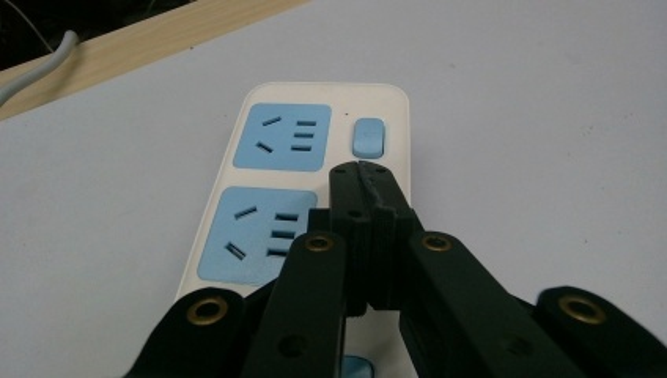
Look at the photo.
### How far apart, point to point, are pixel (x=151, y=270) and pixel (x=549, y=192) in centimeters?
16.8

### Pixel (x=125, y=344) from pixel (x=79, y=337), distance in centimeters?
1.9

### Between pixel (x=79, y=337) and pixel (x=405, y=252), which is further from where the shot was taken?
pixel (x=79, y=337)

### How far back from the lens is pixel (x=549, y=192) in centimeters?
14.2

### More than 10 cm between the camera and pixel (x=151, y=270)? (yes/no)
yes

### Relative to the camera, is pixel (x=381, y=48) nearer than pixel (x=120, y=70)? (yes/no)
yes

### Is pixel (x=125, y=344) less than 9 cm out from the lens? (yes/no)
no

### Work out how far pixel (x=120, y=70) is from pixel (x=381, y=48). I need it in centimeters.
18.8

